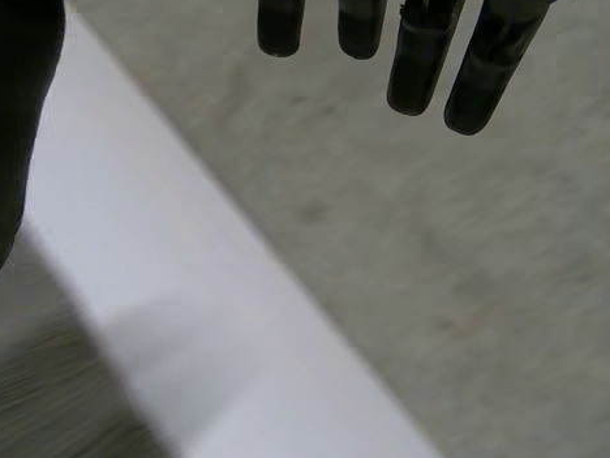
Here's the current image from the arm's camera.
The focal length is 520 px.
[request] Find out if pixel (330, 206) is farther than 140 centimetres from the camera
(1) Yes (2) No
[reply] (2) No
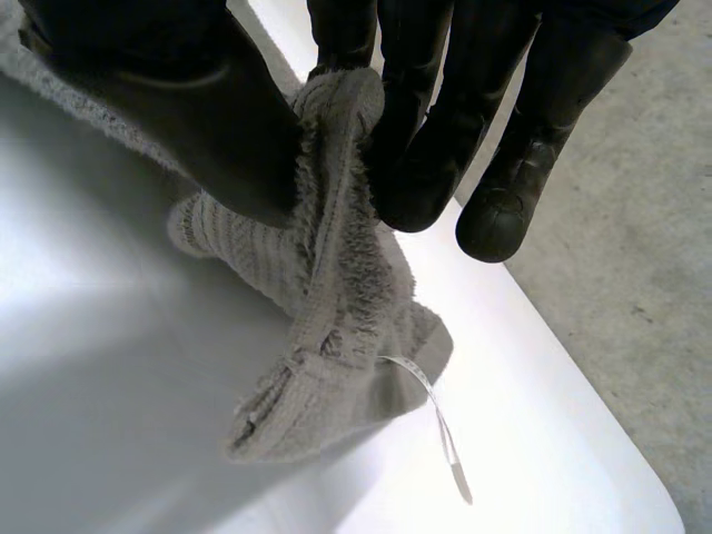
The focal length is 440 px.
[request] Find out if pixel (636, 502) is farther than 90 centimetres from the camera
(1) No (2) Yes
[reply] (1) No
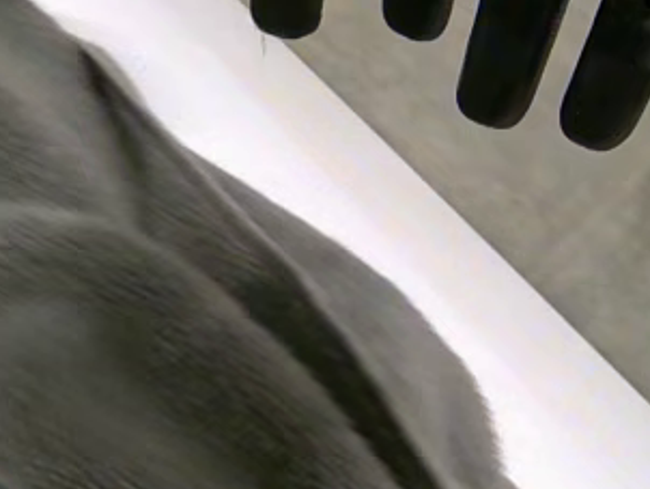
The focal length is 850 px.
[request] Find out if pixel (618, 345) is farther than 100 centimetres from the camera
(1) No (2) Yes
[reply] (1) No
